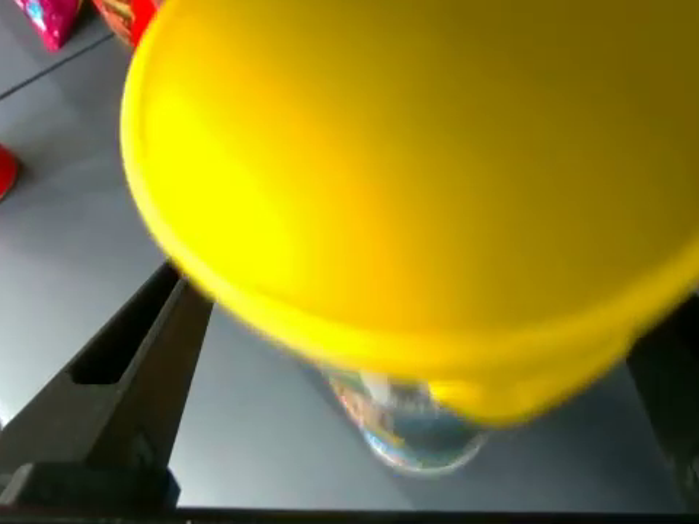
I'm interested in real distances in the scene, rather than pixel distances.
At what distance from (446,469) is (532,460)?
4.2 cm

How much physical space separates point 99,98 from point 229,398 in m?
0.269

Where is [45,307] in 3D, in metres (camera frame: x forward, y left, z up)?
(0.298, 0.182, -0.028)

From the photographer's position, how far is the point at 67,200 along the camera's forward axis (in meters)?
0.338

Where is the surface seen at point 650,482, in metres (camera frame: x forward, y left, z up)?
(0.217, -0.139, -0.102)

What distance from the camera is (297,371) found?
262 millimetres

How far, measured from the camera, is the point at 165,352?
0.094m

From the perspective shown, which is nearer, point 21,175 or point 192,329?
point 192,329

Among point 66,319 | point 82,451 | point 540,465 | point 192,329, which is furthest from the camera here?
point 66,319

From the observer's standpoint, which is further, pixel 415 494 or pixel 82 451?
pixel 415 494

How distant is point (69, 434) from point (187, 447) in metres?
0.193

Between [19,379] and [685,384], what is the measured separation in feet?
1.027

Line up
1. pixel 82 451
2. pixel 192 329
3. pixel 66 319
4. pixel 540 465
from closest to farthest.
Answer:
pixel 82 451, pixel 192 329, pixel 540 465, pixel 66 319

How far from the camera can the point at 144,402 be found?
86 mm

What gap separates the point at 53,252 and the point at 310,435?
208mm

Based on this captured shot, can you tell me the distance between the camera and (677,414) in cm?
8.8

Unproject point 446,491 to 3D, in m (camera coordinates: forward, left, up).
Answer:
(0.225, -0.046, -0.108)

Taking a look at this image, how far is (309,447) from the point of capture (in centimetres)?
24.2

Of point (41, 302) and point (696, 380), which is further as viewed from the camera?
point (41, 302)

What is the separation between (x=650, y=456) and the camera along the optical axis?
0.222m

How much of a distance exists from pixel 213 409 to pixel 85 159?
0.215 m

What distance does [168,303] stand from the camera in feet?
0.320

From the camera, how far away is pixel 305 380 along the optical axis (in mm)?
259
